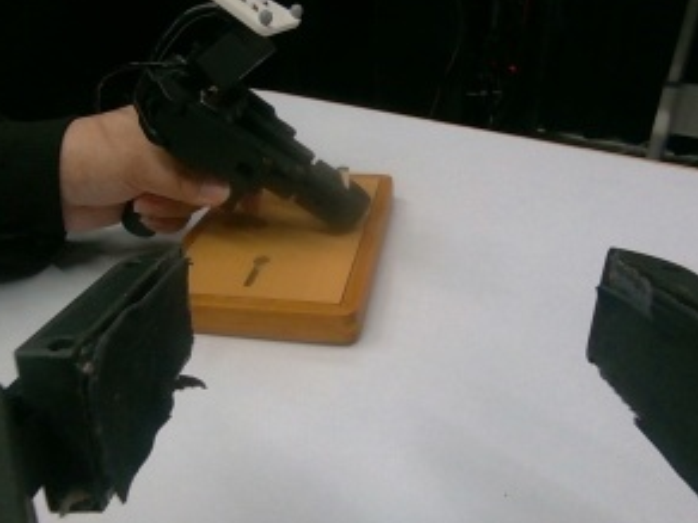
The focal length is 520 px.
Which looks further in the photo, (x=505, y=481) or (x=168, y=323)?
(x=505, y=481)

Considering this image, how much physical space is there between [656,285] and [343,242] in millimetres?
236

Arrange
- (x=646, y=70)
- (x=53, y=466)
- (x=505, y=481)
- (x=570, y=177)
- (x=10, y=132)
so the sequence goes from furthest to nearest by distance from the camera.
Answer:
(x=646, y=70) → (x=570, y=177) → (x=10, y=132) → (x=505, y=481) → (x=53, y=466)

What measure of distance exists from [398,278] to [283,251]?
0.230 ft

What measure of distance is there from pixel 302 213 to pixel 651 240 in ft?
0.743

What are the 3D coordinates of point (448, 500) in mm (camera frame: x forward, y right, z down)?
(192, 36, 87)

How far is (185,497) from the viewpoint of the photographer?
0.644 ft

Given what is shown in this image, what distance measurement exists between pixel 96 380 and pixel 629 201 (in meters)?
0.404

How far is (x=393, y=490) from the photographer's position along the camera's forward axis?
195 millimetres

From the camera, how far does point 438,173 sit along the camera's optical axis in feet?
1.461

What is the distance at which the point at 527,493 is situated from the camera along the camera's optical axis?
0.631ft

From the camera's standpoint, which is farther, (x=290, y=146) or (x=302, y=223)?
(x=302, y=223)

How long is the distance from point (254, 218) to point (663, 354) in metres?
0.290

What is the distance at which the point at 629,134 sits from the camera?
163.9 centimetres

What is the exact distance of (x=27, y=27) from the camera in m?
0.813

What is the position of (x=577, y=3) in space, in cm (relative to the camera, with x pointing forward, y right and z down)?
(149.3, 66.0, -74.8)

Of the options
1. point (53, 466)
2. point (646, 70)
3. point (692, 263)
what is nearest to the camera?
point (53, 466)

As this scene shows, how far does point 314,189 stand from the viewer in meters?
0.299

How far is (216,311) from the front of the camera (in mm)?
265

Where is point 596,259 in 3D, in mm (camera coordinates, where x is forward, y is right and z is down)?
(322, 152, -2)

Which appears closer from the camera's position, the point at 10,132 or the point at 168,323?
the point at 168,323

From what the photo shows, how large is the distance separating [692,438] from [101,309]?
0.085 m

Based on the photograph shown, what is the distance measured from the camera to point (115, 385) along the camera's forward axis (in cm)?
6.9
